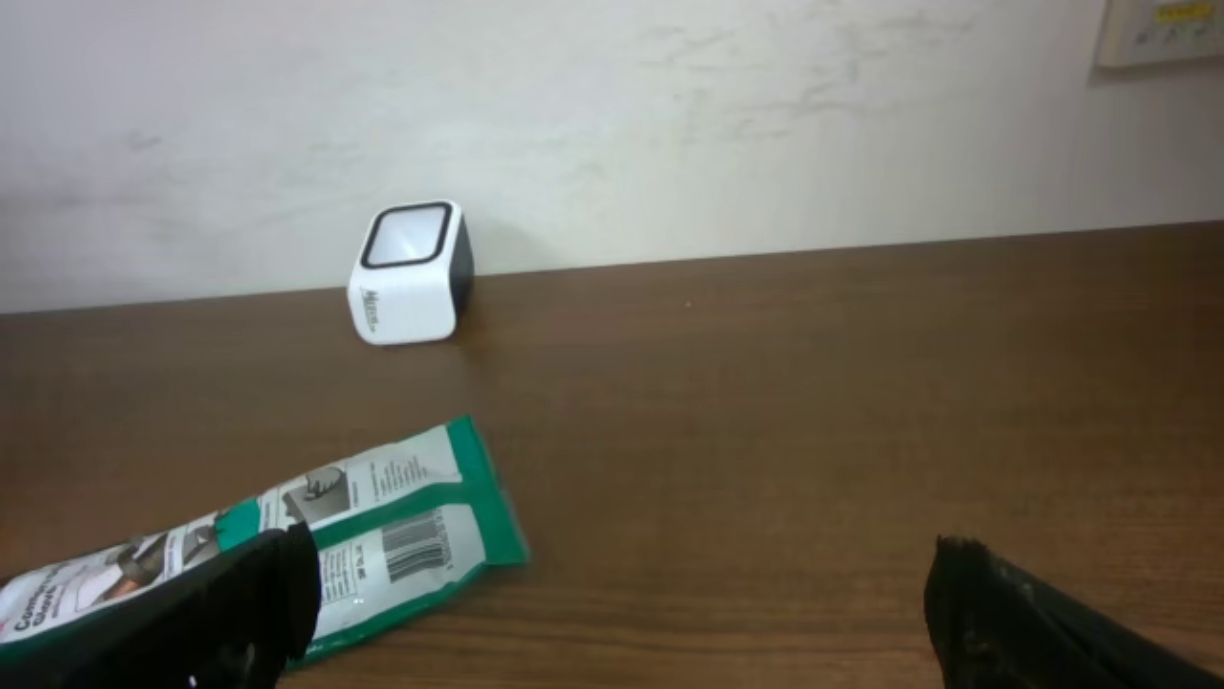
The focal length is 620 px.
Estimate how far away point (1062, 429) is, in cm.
34.6
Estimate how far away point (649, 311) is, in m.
0.532
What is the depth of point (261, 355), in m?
0.558
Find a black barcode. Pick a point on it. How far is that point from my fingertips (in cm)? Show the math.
Where the fingertips would meet: at (605, 570), depth ≈ 9.5 cm
Black barcode: at (414, 548), depth ≈ 30.9 cm
Ahead = object depth − fingertip depth = 30.9 − 9.5 = 21.4 cm
Right of the fingertips ≈ -9.6 cm
Down from the fingertips ≈ 6.8 cm
Total distance = √(ahead² + right² + down²) = √(21.4² + (-9.6)² + 6.8²) = 24.4 cm
